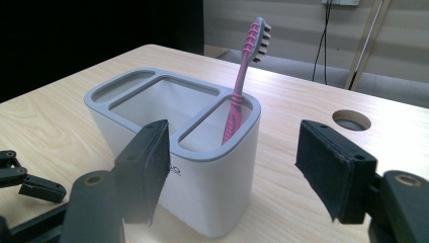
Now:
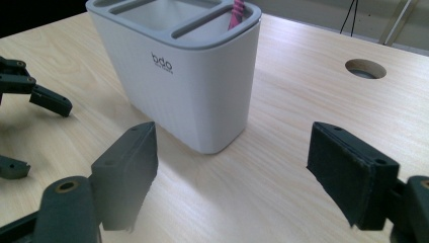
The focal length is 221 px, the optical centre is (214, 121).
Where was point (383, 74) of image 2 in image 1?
[369, 124]
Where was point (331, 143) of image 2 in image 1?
on the gripper
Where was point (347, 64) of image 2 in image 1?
[334, 115]
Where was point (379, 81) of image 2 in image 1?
[367, 133]
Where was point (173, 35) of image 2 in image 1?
[179, 140]
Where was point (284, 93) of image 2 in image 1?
[281, 154]
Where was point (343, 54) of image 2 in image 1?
[328, 105]
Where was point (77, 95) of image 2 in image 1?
[69, 174]
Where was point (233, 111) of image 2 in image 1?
[239, 195]
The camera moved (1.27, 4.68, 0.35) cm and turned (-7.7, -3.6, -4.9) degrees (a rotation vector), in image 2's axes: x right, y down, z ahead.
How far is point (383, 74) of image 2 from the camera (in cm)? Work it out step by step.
In image 1: (369, 124)
Lens distortion: small
Without the rotation = (369, 124) rotated by (7.7, 3.6, 4.9) degrees = (392, 108)
Shift in y = 108 − 74 = 34 px
Pixels from centre = 108 − 121 = -13 px
Depth = (focal length × move down − pixels from centre × move ahead) / shift = (221 × 4.68 − (-13) × 0.35) / 34 = (1034.28 − (-4.55)) / 34 = 1038.83 / 34 = 30.6 cm
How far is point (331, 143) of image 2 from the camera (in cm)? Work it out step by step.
In image 1: it moves with the camera, so can't triangulate
Depth ≈ 8.0 cm
